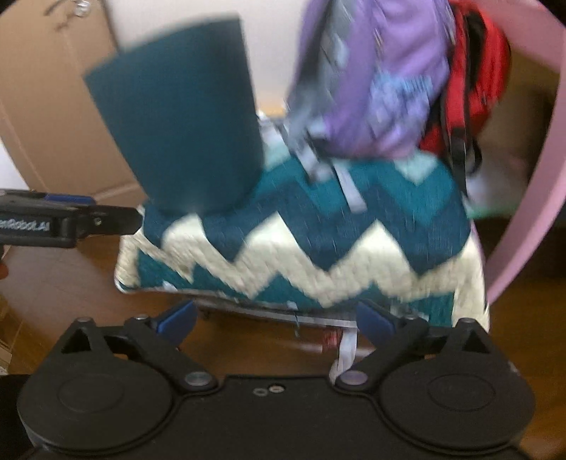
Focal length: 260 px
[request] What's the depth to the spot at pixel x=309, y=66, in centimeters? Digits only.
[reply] 41.9
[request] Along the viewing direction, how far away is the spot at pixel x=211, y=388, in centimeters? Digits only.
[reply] 5.3
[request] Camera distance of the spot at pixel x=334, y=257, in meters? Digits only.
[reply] 0.351
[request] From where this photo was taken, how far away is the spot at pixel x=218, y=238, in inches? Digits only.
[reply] 15.2
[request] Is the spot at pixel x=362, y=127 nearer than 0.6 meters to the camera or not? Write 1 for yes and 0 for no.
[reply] 1
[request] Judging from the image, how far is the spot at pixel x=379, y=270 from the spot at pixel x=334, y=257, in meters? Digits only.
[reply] 0.067
